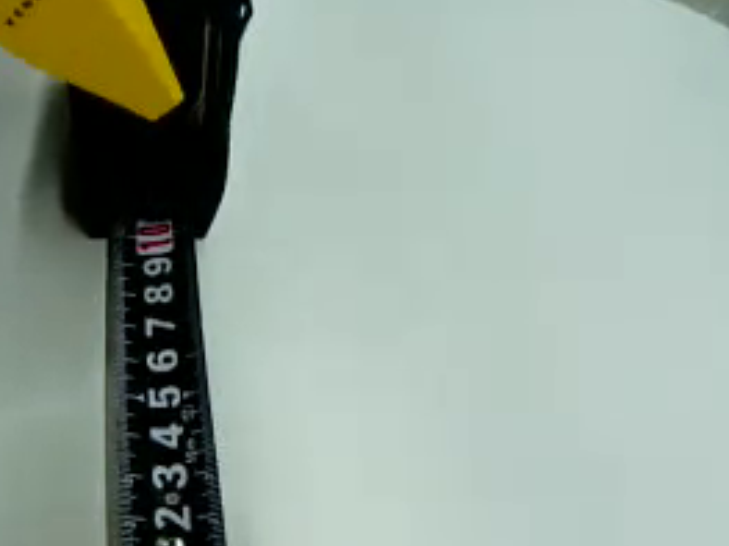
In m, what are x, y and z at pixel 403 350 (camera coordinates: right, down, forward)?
(0.012, 0.023, 0.173)

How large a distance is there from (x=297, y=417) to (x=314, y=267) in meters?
0.05

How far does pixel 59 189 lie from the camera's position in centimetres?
17.0

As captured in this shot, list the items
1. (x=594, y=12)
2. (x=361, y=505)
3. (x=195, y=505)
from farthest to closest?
(x=594, y=12)
(x=361, y=505)
(x=195, y=505)

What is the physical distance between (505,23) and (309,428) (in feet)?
0.88

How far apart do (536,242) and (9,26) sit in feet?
0.61

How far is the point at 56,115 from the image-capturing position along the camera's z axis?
7.40 inches

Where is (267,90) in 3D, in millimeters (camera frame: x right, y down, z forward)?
(-36, -72, 222)

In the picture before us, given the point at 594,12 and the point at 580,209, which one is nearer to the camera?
the point at 580,209

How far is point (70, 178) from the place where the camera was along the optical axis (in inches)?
6.83

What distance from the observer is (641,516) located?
0.17m

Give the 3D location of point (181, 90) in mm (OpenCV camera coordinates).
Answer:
(-38, -41, 120)

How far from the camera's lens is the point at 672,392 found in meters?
0.20

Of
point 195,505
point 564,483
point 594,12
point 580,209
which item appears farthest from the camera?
point 594,12

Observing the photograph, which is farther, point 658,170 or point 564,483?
point 658,170

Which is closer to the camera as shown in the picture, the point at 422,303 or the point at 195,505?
the point at 195,505

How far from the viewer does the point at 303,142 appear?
210mm

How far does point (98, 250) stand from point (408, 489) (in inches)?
4.44

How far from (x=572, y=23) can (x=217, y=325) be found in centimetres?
32.2

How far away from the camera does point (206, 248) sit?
0.17m

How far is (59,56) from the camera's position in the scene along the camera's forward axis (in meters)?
0.10

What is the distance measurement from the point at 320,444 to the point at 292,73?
0.15 meters

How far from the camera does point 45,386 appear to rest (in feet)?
0.44
